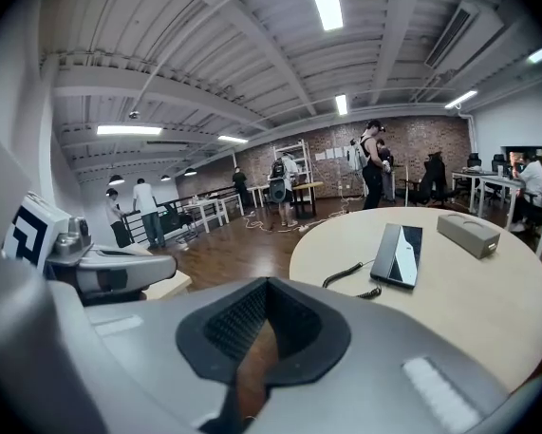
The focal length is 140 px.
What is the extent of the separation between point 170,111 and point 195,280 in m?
3.386

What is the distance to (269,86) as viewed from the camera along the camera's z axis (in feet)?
7.505

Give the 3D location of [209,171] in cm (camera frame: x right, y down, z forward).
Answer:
(-246.1, -179.8, 523.8)

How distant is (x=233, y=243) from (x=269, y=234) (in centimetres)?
68.9

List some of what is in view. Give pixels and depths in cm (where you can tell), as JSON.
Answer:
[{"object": "box", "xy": [467, 235]}, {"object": "telephone", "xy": [399, 254], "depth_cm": 30.4}]

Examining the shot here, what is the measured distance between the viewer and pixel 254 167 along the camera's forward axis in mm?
5342

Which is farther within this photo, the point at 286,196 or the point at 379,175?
the point at 286,196

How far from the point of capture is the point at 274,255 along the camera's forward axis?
1917mm

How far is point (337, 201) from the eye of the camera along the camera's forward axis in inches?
157.35

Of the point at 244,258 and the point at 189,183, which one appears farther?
the point at 189,183

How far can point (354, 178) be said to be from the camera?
398.4cm

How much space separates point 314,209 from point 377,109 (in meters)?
3.594

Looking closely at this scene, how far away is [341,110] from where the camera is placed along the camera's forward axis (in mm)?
2657

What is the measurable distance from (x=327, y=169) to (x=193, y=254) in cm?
435.0

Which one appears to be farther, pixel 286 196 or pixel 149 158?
pixel 149 158

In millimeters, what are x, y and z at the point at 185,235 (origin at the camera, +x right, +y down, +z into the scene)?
(-2289, 508, 3495)

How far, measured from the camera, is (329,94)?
2736mm

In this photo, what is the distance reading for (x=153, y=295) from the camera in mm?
370
